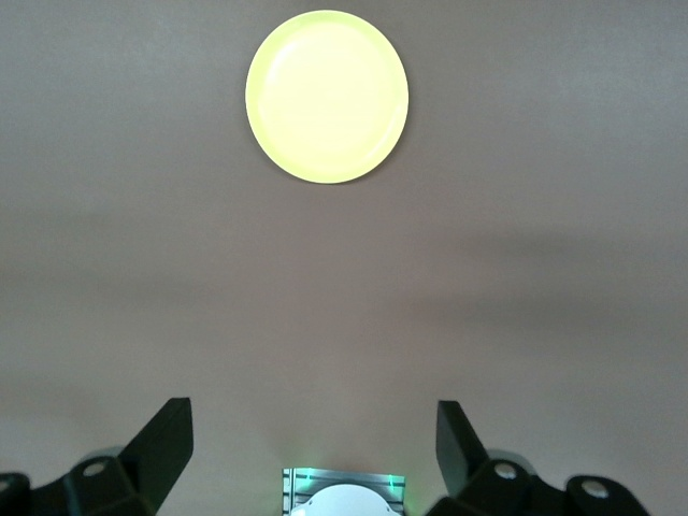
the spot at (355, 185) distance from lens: 0.515m
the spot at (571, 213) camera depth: 0.513m
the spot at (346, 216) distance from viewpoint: 0.527m
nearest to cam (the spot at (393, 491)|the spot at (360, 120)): the spot at (360, 120)
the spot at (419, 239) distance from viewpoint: 0.531m
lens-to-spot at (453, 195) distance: 0.513m
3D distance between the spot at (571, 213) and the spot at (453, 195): 0.149m
